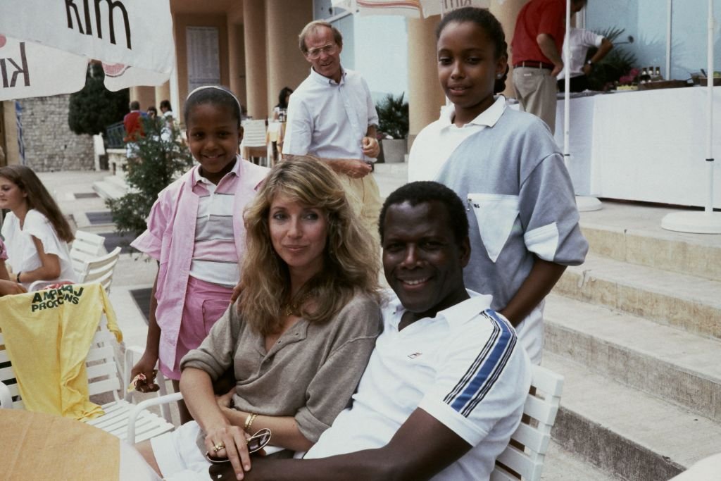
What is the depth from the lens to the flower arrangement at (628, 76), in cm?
709.8
